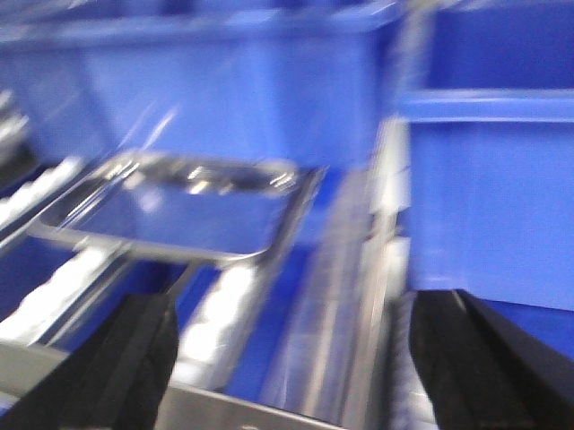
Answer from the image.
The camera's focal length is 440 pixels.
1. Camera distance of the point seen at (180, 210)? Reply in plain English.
Close to 503 millimetres.
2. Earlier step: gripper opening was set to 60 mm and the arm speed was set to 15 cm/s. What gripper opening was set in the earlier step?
The gripper opening was set to 60 mm.
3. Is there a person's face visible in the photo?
No, there isn't.
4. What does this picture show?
It shows a blurry close-up of blue plastic bins or panels and shiny metal rails and frames, with two dark gripper fingers at the bottom edge.
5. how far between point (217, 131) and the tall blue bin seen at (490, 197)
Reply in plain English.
About 311 millimetres apart.
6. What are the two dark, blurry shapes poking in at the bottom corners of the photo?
They appear to be the fingers of the gripper.
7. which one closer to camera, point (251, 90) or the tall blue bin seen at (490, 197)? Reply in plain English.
the tall blue bin seen at (490, 197)
